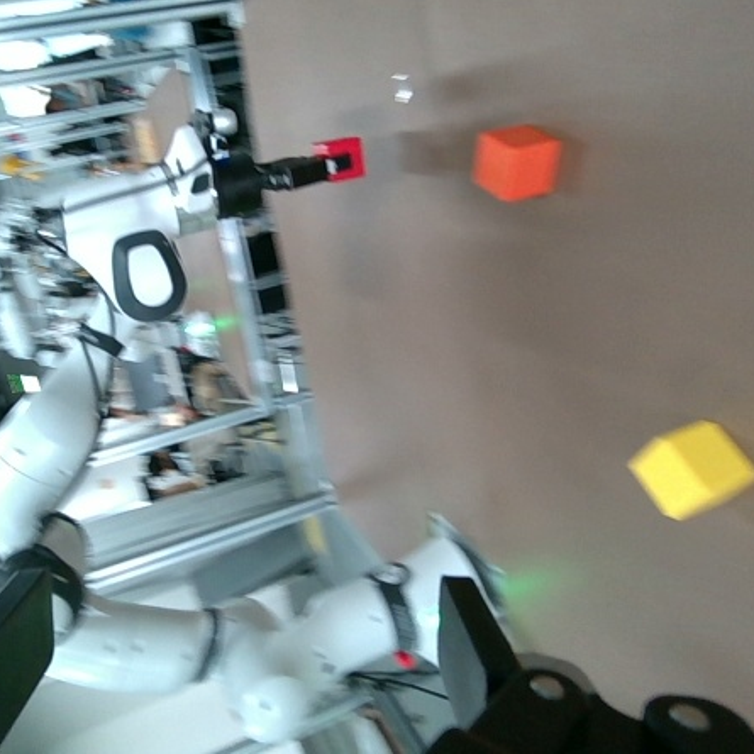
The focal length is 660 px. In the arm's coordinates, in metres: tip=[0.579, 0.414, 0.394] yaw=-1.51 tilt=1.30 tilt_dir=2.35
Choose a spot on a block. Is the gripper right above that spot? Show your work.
Block: at (690, 470)
Going straight down, the gripper lands: right of the image
Offset right in the image ≈ -0.074 m
Offset up in the image ≈ -0.247 m
Image right, in the arm's axes = (cos(yaw), sin(yaw)) = (cos(-1.51), sin(-1.51)) = (0.061, -0.998)
Image up, in the arm's axes = (-sin(yaw), cos(yaw)) = (0.998, 0.061)
Move = offset right × image right + offset up × image up = -0.074 × (0.061, -0.998) + (-0.247) × (0.998, 0.061) = (-0.251, 0.059) m
Target = tip + move = (0.579, 0.414) + (-0.251, 0.059) = (0.328, 0.473) m
Length of the move = √((-0.251)² + 0.059²) = 0.258 m
Lined up (within 0.02 m)? 0.258 ≥ 0.02, so no
